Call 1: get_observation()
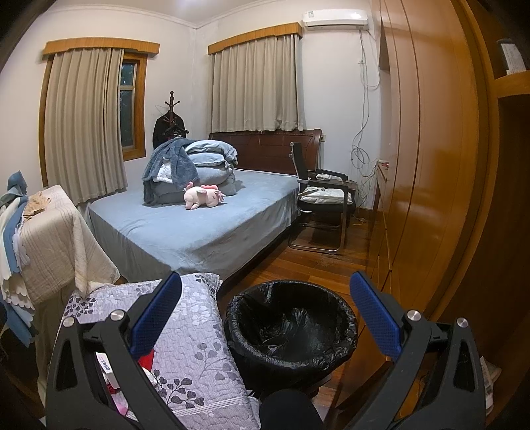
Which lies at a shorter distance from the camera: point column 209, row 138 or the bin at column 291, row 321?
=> The bin at column 291, row 321.
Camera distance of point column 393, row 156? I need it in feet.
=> 2.8 ft.
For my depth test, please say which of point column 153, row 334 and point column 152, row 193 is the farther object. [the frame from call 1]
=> Point column 152, row 193.
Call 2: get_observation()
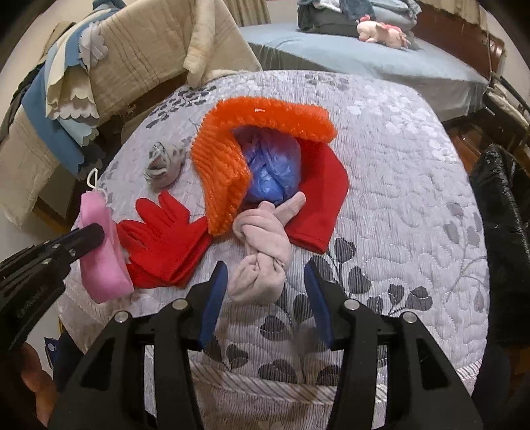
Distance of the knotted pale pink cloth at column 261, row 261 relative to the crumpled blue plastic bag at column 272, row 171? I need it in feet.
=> 0.2 ft.
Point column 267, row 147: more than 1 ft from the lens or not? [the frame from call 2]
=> No.
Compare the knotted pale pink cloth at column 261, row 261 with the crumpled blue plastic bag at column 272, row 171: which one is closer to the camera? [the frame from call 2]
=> The knotted pale pink cloth.
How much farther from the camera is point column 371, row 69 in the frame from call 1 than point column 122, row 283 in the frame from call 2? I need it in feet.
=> 5.3 ft.
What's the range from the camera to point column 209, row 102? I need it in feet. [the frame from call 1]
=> 9.0 ft.
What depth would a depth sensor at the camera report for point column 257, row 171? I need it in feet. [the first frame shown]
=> 8.7 ft.
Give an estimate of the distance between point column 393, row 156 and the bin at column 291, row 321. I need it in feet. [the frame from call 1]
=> 2.9 ft.
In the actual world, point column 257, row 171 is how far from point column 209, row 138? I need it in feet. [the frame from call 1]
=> 3.5 ft.
